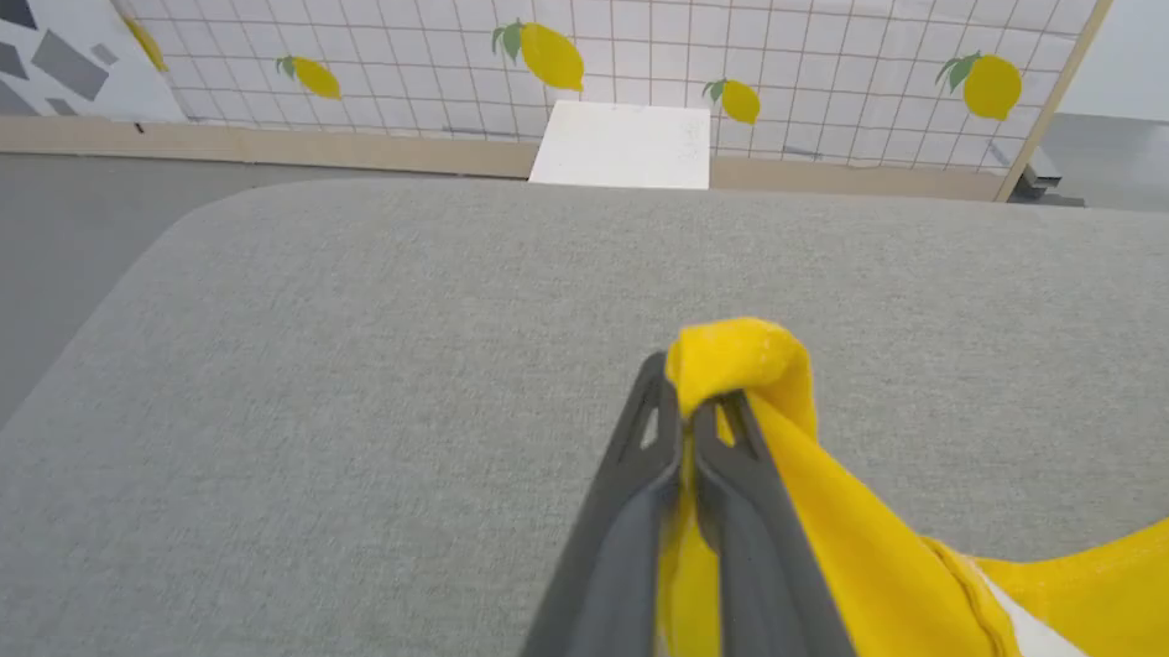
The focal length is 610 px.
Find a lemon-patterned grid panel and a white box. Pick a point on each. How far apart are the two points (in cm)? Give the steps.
Lemon-patterned grid panel: at (619, 15), depth: about 74.9 cm
White box: at (624, 145), depth: about 78.2 cm
Offset in the image plane: about 15.2 cm
Depth offset = 78.2 - 74.9 = 3.3 cm
Distance = sqrt(offset in the image plane^2 + depth offset^2) = sqrt(15.2^2 + 3.3^2) = 15.6 cm
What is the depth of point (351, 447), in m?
0.249
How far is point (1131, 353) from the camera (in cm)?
28.7
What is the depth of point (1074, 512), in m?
0.232
